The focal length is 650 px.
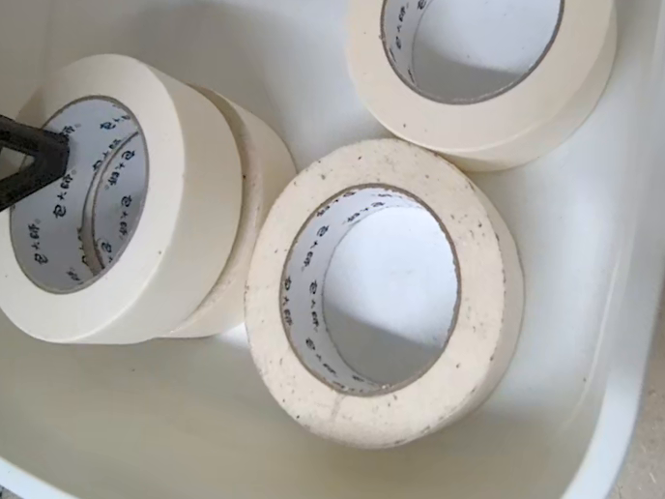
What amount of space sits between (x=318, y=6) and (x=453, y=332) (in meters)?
0.18

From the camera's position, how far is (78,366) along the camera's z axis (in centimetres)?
35.3

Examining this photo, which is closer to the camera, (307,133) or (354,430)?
(354,430)

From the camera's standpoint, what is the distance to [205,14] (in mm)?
376

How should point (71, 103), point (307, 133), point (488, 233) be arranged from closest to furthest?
1. point (488, 233)
2. point (71, 103)
3. point (307, 133)

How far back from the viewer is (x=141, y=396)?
0.34 m

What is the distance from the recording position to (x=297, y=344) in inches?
11.33

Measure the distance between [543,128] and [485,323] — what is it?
7.6 centimetres

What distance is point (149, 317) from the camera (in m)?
0.29

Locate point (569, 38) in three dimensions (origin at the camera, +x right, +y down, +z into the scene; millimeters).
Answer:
(95, -78, 243)

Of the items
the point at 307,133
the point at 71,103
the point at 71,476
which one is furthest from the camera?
the point at 307,133

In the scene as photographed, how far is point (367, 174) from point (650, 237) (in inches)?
5.11

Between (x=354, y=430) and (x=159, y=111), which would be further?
(x=159, y=111)

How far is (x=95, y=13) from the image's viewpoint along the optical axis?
0.38 m

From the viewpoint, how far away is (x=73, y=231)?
1.105ft

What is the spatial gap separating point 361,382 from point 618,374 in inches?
5.26

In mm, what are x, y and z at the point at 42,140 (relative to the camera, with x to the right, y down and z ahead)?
(-124, -45, 300)

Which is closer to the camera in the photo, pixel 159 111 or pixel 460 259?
pixel 460 259

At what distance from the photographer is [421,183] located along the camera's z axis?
0.26 meters

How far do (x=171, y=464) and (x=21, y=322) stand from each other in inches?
3.39

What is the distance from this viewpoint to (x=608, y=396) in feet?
0.57

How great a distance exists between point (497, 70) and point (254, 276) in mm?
142

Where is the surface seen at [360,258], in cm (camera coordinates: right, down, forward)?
(1.5, 0.3, 31.4)
